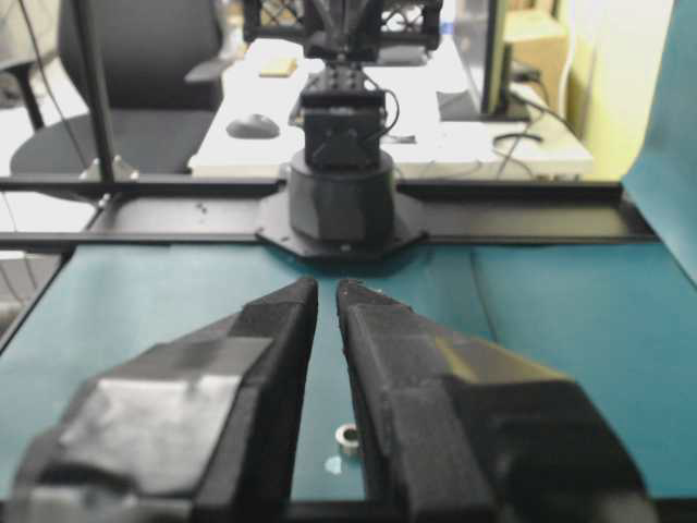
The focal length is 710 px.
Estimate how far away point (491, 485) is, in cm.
7.8
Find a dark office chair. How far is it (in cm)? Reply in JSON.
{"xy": [143, 55], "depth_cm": 190.6}
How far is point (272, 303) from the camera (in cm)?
12.8
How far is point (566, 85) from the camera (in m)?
2.082
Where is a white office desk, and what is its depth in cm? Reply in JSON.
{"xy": [459, 143], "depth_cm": 117.1}
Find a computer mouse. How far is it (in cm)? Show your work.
Location: (252, 126)
Opposite edges: (227, 126), (278, 126)
Span in the image = 278 - 227 = 51 px
Real span ≈ 9.0 cm
Depth = focal length · real span / span in the image = 710 · 9.0 / 51 = 125.3 cm
